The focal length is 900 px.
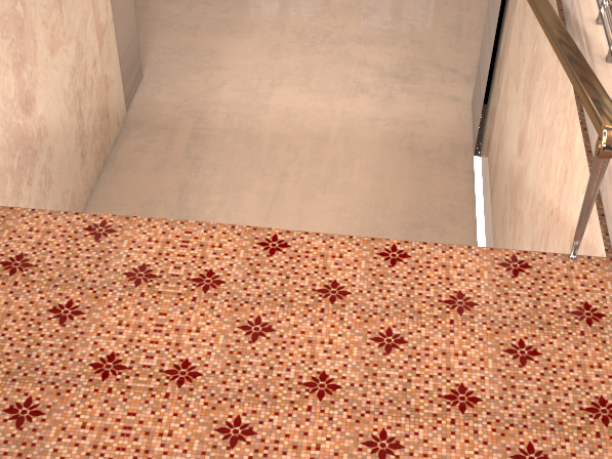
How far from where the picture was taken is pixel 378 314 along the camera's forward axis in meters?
3.94

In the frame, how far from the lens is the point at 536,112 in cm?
655

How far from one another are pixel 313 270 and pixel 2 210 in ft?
5.07

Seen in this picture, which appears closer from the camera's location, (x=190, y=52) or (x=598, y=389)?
(x=598, y=389)

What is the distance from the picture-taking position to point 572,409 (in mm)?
3551

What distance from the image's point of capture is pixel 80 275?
409cm

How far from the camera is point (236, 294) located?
4.01 metres

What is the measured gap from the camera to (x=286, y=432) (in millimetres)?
3452

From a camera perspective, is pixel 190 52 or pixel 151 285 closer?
pixel 151 285

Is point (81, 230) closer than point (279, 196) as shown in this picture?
Yes

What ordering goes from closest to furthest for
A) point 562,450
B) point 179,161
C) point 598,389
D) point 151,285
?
point 562,450, point 598,389, point 151,285, point 179,161

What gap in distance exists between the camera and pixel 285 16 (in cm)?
1213

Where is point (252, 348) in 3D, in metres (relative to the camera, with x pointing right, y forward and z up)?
(-0.22, 3.77, -0.50)

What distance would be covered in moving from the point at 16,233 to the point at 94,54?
16.7 ft

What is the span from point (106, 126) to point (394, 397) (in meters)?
6.69

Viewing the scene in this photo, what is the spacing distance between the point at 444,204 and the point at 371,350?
5.62 metres

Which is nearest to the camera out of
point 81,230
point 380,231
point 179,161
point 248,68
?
point 81,230

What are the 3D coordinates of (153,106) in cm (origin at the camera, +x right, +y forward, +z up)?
(-174, 1047, 141)

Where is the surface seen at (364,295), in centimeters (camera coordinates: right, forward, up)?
(26, 402, -30)

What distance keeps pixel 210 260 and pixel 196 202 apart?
506 cm

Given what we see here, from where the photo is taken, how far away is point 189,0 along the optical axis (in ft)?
40.7

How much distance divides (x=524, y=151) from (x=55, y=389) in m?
4.46

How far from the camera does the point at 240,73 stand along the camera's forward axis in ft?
36.2
